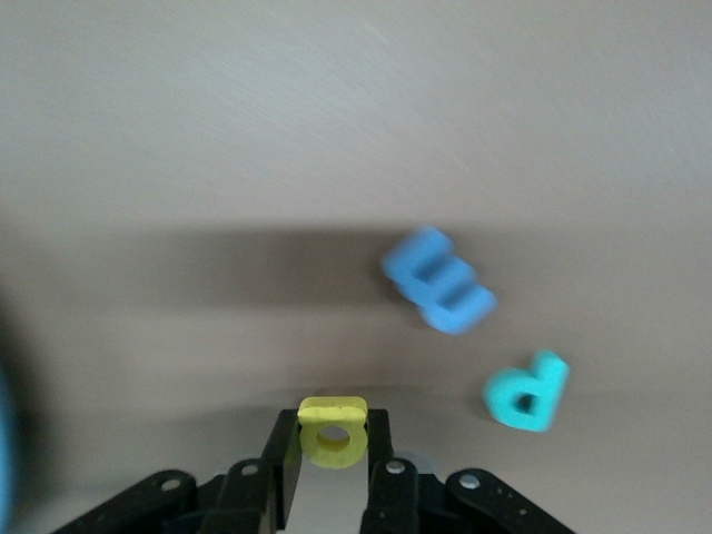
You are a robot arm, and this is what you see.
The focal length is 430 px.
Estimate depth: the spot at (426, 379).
17.2cm.
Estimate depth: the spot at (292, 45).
14.3cm.
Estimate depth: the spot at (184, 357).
16.3cm.
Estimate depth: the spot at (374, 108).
14.9cm.
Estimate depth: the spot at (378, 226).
15.8cm.
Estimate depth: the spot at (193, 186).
15.0cm.
